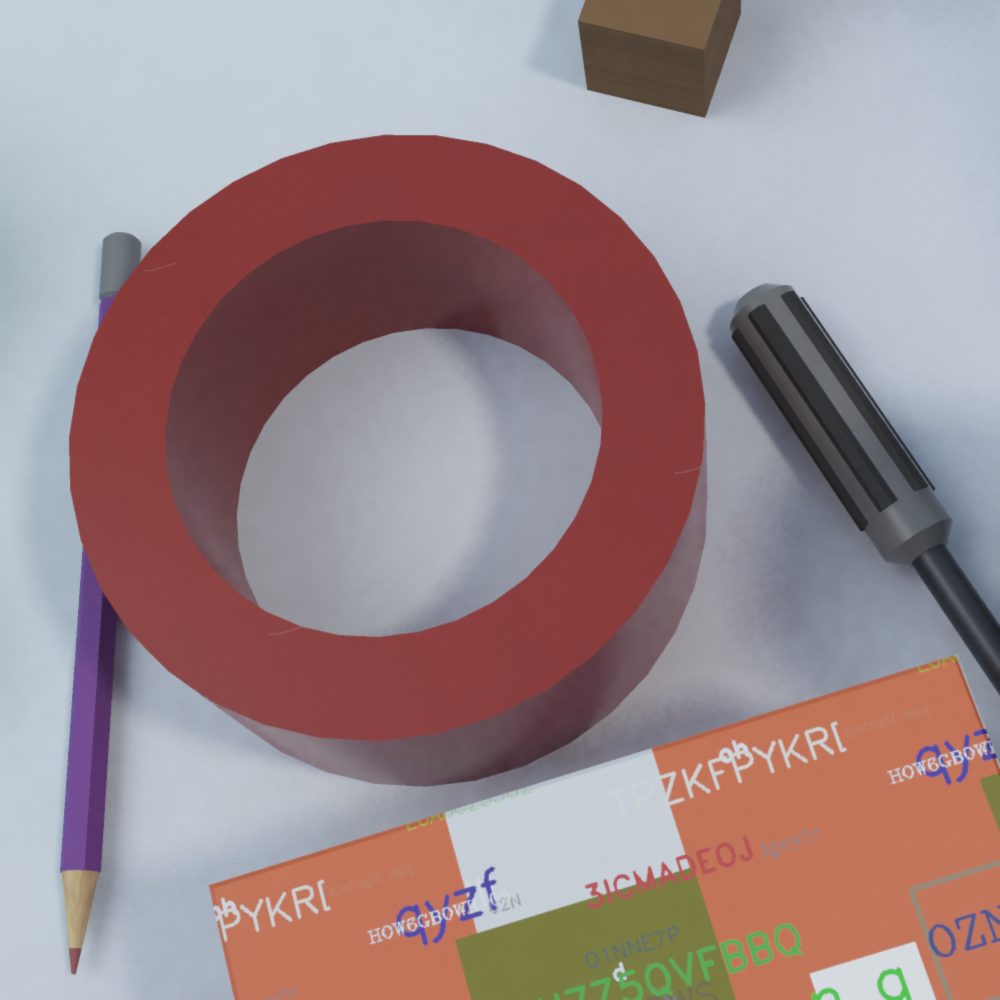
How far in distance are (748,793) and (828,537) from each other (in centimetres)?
9.7

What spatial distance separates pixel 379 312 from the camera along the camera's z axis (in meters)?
0.349

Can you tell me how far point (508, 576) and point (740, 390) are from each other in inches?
2.31

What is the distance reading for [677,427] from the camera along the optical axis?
0.966 ft

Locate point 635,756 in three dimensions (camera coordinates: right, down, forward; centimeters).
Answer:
(1.9, 3.7, 25.2)

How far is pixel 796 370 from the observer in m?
0.330

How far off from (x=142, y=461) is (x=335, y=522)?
0.054m

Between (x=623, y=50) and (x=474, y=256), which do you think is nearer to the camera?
(x=474, y=256)

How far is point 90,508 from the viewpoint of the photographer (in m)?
0.302

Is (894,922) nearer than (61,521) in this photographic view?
Yes

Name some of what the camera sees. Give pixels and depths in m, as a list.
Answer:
- screwdriver [860,455]: 0.323 m

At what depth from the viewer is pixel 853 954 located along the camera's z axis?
24.0cm

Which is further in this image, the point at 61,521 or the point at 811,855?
the point at 61,521

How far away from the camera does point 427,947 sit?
0.247 meters

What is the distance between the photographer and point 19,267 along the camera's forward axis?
1.227ft

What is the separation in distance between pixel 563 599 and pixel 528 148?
121 mm

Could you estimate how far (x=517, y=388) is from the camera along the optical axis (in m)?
0.352

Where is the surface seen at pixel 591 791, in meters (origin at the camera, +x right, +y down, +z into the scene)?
(0.013, 0.042, 0.251)
